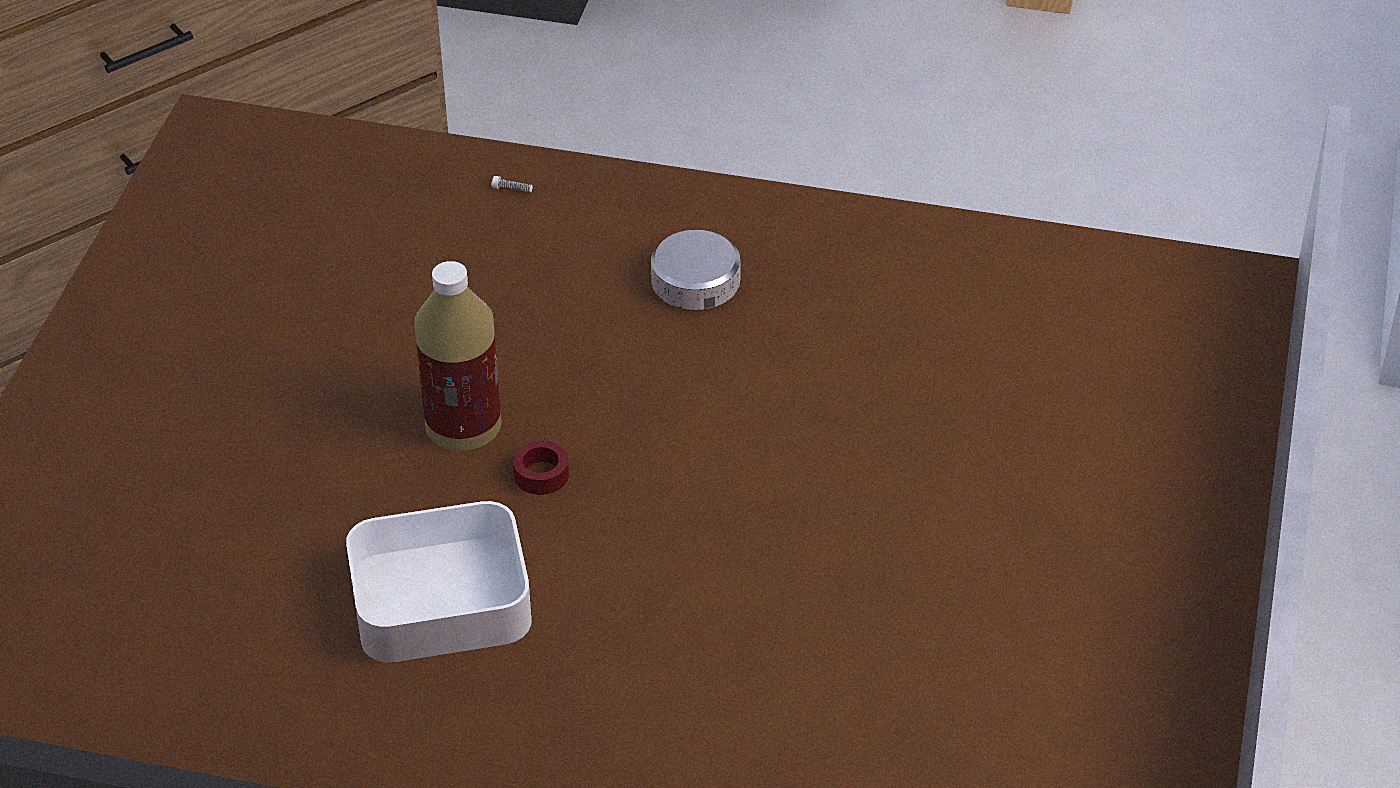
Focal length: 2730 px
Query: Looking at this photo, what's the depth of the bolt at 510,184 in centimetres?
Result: about 271 centimeters
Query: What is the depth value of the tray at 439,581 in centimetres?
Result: about 234 centimeters
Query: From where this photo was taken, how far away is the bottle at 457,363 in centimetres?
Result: about 238 centimeters
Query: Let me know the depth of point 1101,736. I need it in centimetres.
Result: about 222 centimeters
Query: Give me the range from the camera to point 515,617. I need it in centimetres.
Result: about 227 centimeters
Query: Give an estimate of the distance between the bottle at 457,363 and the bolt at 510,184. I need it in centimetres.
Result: about 38 centimeters
